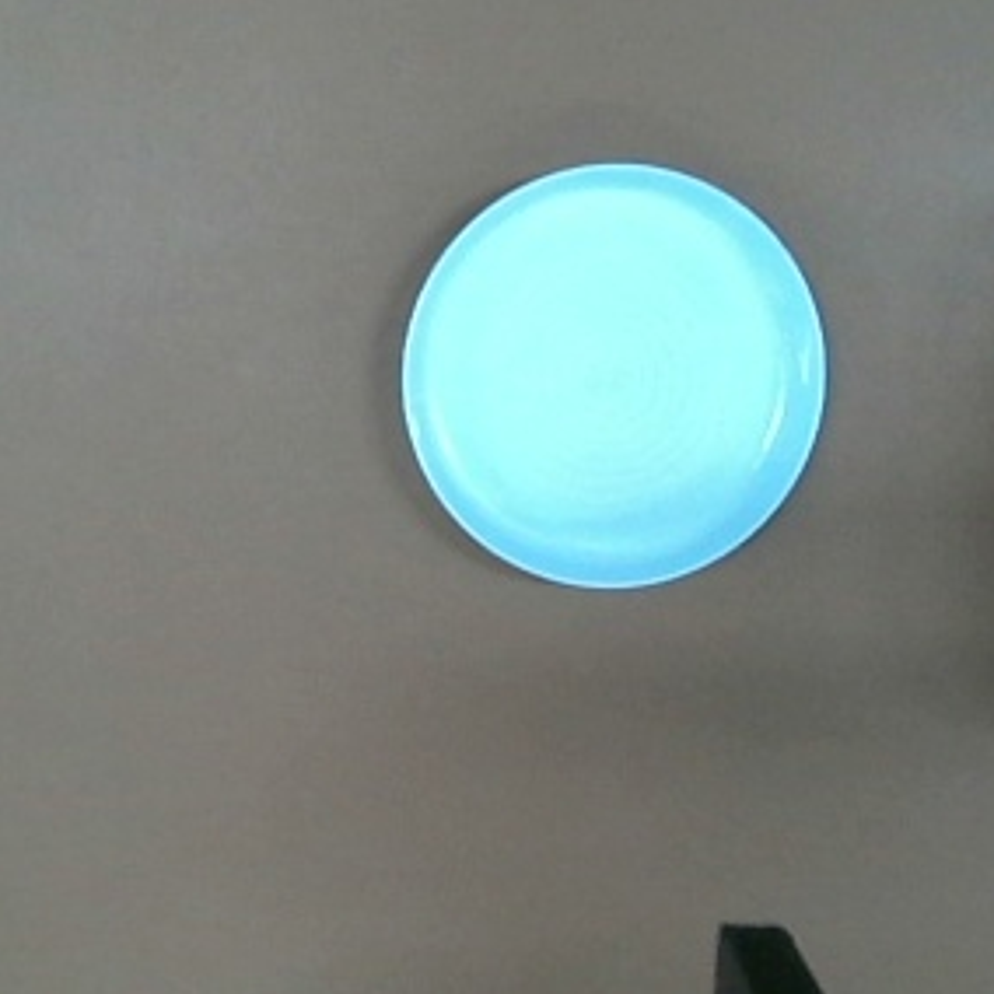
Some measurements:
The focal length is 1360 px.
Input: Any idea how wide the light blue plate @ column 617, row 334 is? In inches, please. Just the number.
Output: 7.3
